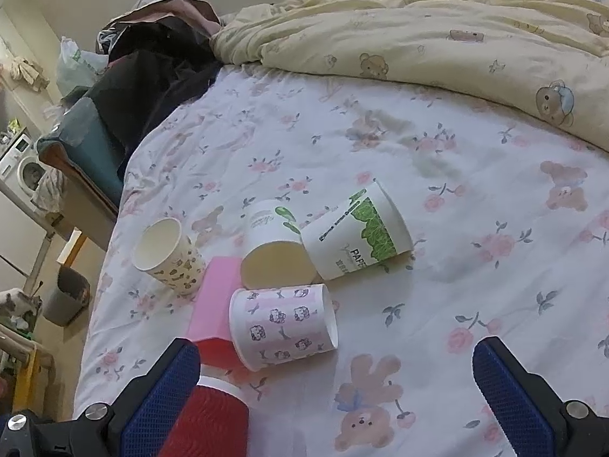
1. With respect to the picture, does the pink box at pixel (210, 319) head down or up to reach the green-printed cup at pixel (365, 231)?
Up
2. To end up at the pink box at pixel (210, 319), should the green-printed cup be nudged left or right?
Left
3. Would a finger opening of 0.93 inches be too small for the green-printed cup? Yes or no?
Yes
